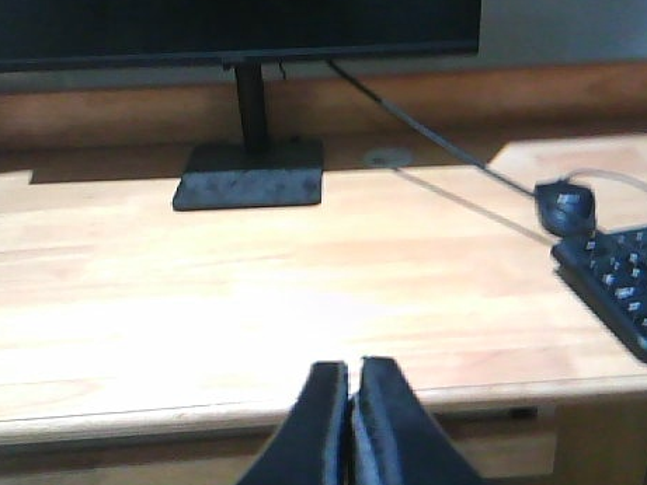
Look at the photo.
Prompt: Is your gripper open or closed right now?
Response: My gripper looks closed, or very nearly so, with its two fingers side by side.

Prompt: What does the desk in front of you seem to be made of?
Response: Light-coloured wood

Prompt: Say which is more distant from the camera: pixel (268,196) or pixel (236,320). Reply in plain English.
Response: Pixel (268,196) sits farther back.

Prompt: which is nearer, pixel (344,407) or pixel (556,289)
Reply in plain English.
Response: The closer one is pixel (344,407).

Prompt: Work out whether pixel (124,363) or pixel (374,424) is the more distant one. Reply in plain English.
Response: Pixel (124,363) sits farther back.

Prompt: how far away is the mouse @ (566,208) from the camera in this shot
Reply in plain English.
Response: It's 69.9 cm away.

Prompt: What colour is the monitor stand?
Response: The monitor stand is black.

